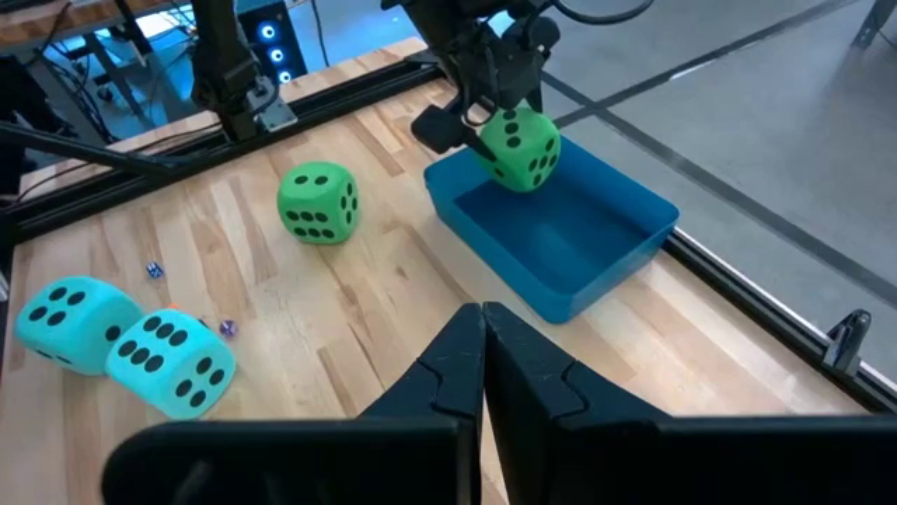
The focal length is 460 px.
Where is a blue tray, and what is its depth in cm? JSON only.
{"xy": [565, 237], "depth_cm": 56.6}
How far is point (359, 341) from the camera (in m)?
0.501
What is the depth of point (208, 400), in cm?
45.5
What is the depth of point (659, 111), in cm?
214.5
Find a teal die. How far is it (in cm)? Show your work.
Position in the image: (173, 364)
Edge pixels: (129, 329), (219, 395)
Span in the image = √((219 − 129)² + (395 − 329)²) = 112 px
Physical span ≈ 10.5 cm
Distance = focal length × physical span ÷ span in the image = 460 × 10.5 ÷ 112 = 43.1 cm
